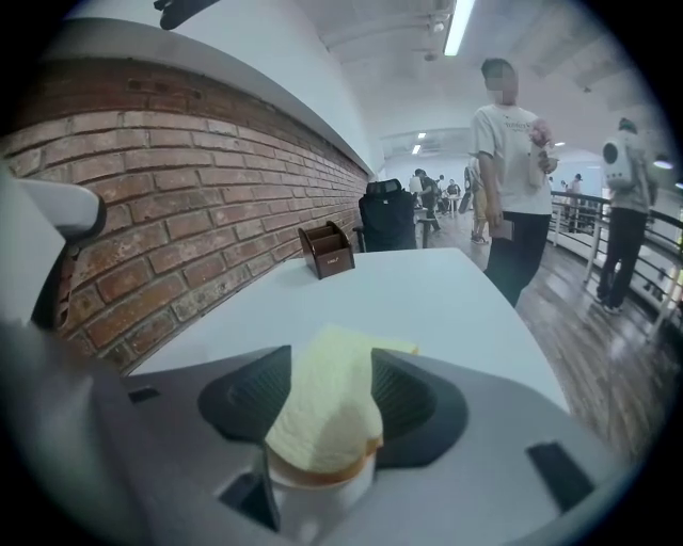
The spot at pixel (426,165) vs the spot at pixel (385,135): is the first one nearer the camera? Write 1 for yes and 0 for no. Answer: 0
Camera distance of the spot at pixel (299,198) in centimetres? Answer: 71cm.
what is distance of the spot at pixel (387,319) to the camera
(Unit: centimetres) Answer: 22cm.
